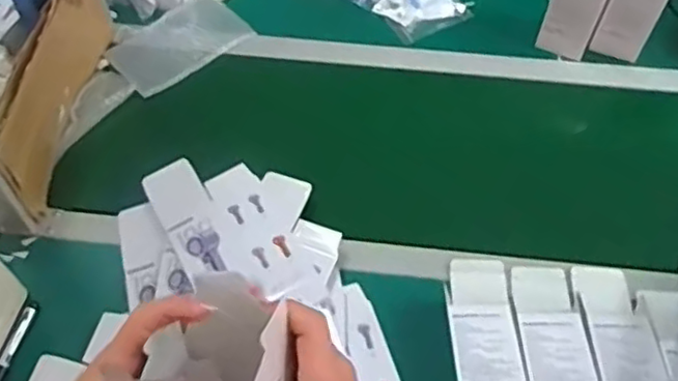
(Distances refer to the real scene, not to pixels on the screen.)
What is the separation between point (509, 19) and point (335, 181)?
1.959 feet

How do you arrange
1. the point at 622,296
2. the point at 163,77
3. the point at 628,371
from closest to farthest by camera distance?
the point at 628,371 → the point at 622,296 → the point at 163,77

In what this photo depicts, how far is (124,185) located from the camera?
2.973 ft

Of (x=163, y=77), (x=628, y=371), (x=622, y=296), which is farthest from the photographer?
(x=163, y=77)

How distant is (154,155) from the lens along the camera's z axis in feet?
3.025

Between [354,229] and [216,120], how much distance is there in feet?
0.847

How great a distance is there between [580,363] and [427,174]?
0.276 meters

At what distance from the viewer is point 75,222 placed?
89.8 centimetres

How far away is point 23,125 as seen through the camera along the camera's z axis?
0.829 metres

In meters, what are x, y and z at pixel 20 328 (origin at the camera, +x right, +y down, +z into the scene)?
(-0.387, 0.166, 0.812)

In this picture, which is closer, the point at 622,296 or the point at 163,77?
the point at 622,296

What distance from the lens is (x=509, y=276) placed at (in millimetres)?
870

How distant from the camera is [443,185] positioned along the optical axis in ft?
2.827

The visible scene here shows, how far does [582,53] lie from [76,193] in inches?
31.15

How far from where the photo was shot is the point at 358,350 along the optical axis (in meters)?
0.811

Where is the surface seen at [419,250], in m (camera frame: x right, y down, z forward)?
(0.101, 0.074, 0.881)

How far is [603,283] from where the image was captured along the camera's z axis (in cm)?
86.0

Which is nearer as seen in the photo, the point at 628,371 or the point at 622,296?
the point at 628,371

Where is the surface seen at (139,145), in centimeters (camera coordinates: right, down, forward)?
(-28.5, -6.5, 93.7)

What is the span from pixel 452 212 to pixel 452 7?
41.6 cm

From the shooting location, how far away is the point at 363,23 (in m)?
1.093

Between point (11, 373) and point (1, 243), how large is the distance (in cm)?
18.6
